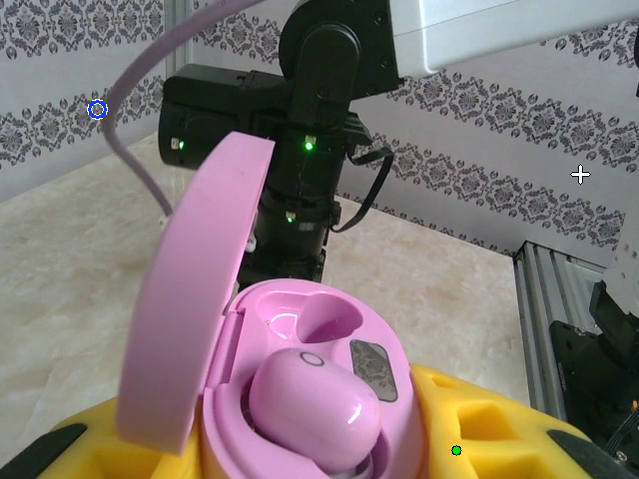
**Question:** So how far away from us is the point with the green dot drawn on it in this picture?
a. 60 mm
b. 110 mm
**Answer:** a

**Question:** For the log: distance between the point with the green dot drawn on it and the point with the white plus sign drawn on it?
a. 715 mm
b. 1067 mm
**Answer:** a

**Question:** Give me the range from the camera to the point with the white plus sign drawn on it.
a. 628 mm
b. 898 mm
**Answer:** a

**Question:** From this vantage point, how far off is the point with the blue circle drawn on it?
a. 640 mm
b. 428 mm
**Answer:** a

